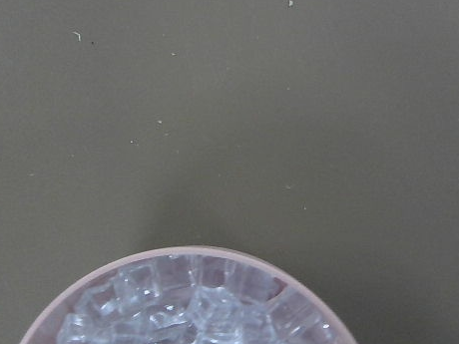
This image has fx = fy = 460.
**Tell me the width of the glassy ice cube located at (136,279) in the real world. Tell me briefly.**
About 2.3 centimeters.

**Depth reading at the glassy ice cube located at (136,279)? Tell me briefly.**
Around 25.3 centimeters.

